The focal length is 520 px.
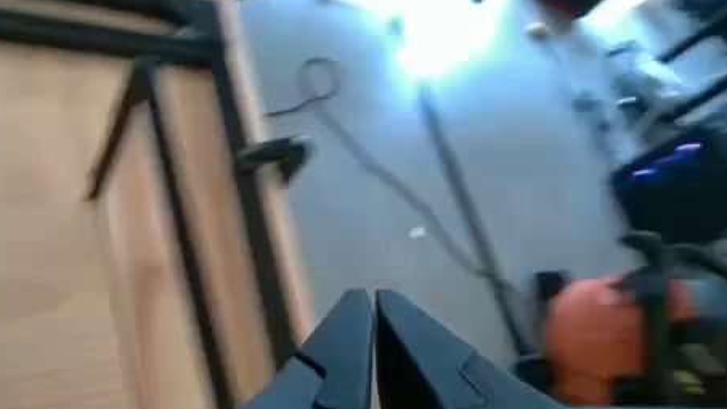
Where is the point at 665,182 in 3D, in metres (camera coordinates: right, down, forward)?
(1.381, -0.101, 2.514)

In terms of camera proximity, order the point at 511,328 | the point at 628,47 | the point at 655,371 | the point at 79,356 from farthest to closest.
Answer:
the point at 628,47 → the point at 511,328 → the point at 655,371 → the point at 79,356

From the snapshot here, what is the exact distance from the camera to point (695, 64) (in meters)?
3.936

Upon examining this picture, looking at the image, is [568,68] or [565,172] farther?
[568,68]

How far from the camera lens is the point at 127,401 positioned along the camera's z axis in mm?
282

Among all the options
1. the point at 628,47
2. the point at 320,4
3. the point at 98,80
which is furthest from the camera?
the point at 628,47

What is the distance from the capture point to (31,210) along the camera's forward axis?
300mm

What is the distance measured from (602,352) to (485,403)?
1.708 metres

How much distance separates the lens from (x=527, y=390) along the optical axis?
66mm

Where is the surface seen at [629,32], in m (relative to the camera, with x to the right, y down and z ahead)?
(1.948, -1.260, 4.035)

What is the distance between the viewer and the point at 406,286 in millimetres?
1675

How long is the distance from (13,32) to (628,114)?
3484 millimetres

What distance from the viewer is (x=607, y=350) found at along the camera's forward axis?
5.131 ft

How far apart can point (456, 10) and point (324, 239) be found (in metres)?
1.771

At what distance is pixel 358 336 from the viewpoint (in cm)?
8.1

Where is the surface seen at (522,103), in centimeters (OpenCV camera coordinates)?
(78.1, -49.9, 268.2)

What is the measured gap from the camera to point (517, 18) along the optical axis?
318.4 cm

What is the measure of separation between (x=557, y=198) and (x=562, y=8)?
1.818 meters

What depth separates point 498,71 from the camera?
271.7 centimetres

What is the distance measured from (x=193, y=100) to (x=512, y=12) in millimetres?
3082

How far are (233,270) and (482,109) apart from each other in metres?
2.189

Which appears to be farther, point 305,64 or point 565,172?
point 565,172

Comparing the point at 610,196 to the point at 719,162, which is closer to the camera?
the point at 719,162
